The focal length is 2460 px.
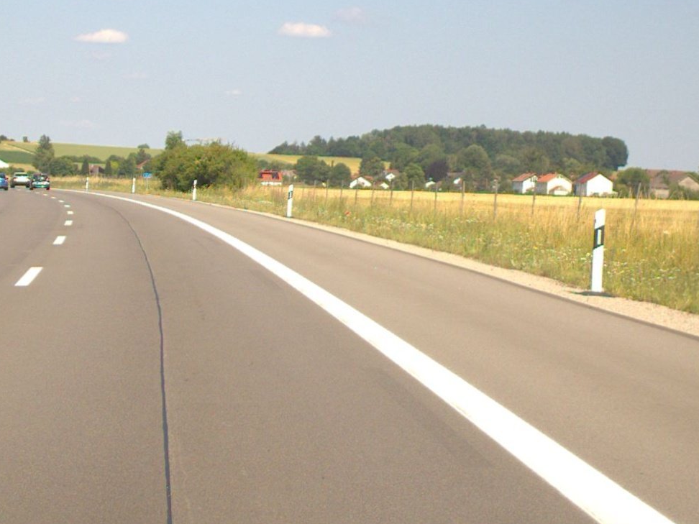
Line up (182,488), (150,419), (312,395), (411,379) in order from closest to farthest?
(182,488)
(150,419)
(312,395)
(411,379)

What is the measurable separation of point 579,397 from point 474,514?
18.4ft

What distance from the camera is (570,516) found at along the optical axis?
35.8 ft

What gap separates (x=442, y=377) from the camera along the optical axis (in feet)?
59.0

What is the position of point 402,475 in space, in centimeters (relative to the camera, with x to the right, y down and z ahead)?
(26, 105, 1228)

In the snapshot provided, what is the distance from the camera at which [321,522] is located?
34.9 feet

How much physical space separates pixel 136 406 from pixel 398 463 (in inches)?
131

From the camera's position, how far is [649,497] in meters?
11.6

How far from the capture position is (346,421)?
1483 cm

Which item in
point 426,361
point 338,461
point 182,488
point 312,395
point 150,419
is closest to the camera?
point 182,488

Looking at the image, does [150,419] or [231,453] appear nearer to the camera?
[231,453]

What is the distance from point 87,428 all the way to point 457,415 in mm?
2442

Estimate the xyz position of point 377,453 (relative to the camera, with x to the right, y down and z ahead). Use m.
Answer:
(0.15, 1.01, 13.23)

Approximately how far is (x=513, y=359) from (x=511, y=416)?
436cm

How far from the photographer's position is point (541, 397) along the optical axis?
16.5 m

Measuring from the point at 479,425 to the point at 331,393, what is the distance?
7.10ft

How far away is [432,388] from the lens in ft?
56.1

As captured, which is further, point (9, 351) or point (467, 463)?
point (9, 351)

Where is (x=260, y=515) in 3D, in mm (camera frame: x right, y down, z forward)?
(-390, 1104, 10840)

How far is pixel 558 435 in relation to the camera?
14.3m

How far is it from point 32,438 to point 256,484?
98.2 inches

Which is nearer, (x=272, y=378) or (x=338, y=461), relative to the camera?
(x=338, y=461)

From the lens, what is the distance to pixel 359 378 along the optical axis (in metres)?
17.9
